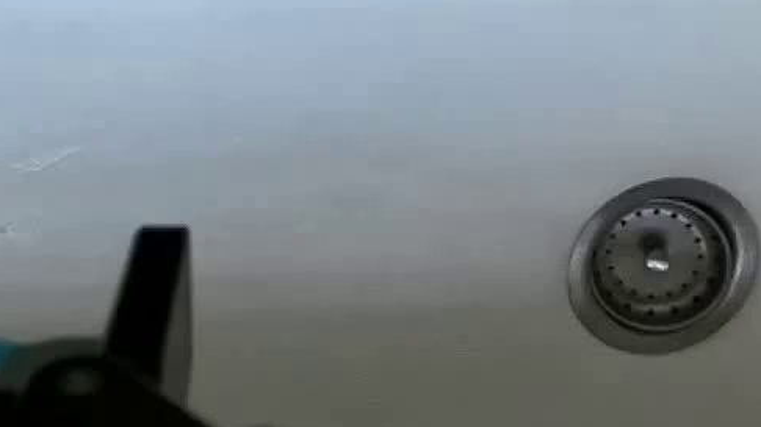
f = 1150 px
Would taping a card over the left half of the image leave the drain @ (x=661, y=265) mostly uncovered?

Yes

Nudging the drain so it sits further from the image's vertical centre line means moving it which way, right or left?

Right

